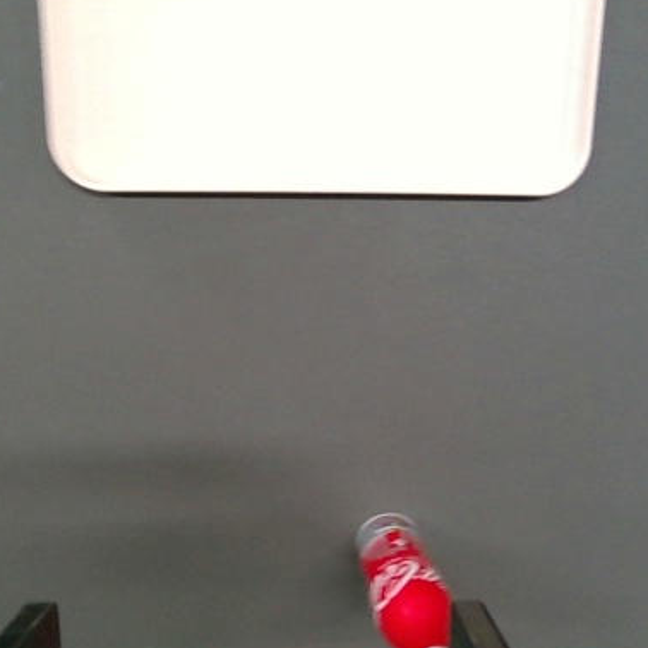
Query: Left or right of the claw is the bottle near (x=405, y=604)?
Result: right
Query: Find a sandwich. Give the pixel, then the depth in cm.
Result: no sandwich in this image
